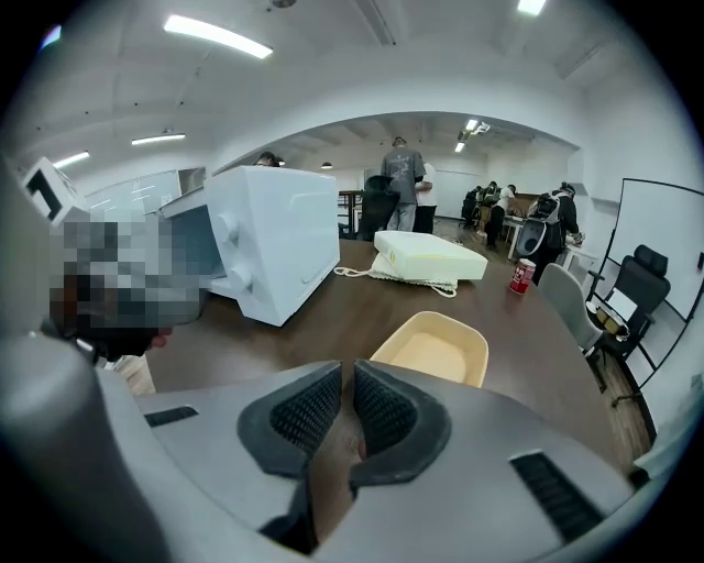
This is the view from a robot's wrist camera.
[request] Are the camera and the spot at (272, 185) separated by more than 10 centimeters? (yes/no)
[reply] yes
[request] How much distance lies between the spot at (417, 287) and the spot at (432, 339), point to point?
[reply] 18.5 centimeters
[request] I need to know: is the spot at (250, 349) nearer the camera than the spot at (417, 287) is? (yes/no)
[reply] yes
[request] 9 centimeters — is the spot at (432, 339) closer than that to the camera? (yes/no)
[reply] no
